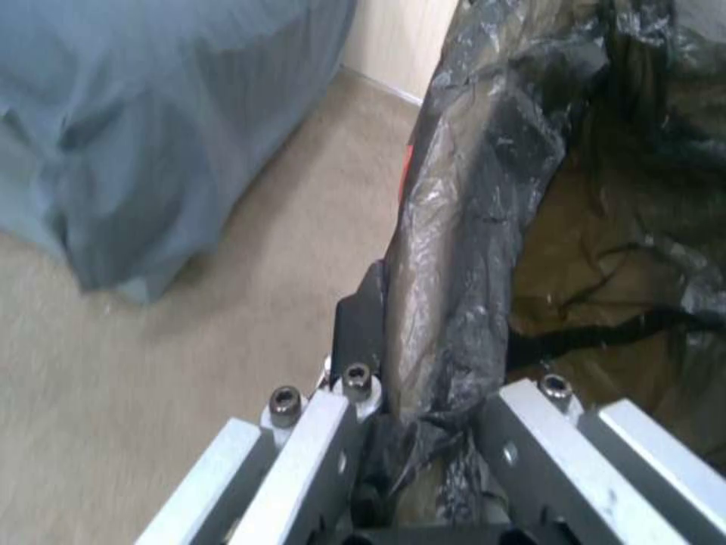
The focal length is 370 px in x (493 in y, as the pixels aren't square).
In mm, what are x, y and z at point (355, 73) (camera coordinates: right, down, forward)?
(-15, -433, 1031)

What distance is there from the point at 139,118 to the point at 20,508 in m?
0.300

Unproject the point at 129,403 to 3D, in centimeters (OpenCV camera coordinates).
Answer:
(-26.6, 10.5, 42.7)

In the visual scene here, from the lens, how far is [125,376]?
1.446 feet

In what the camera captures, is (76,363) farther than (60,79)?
Yes

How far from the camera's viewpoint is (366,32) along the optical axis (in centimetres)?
97.8

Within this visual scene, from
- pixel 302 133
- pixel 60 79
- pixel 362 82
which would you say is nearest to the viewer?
pixel 60 79

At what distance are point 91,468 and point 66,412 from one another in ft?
0.201

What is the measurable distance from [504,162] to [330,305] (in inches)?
18.40

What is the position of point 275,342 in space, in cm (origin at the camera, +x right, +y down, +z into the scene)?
(-11.8, 6.5, 51.9)

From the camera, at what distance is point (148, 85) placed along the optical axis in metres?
0.298

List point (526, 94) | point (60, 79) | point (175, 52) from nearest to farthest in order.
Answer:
point (526, 94) < point (60, 79) < point (175, 52)

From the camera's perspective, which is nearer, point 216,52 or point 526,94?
point 526,94

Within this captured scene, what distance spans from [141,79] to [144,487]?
0.302 m

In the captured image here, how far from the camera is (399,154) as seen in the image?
86.1 centimetres

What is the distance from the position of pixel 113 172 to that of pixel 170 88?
0.075 meters

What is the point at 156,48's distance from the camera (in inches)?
12.12

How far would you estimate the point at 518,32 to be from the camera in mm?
129

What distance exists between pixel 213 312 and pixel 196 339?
39mm

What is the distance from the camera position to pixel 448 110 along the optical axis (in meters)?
0.125

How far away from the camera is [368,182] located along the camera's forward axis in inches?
30.30

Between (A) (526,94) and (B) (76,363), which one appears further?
(B) (76,363)

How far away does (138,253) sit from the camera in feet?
1.060
